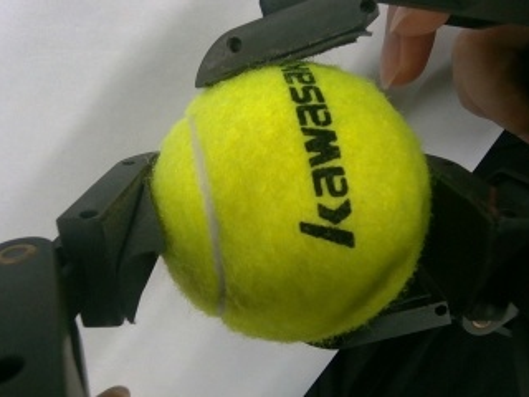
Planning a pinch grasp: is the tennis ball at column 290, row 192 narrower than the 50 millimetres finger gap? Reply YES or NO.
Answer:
NO
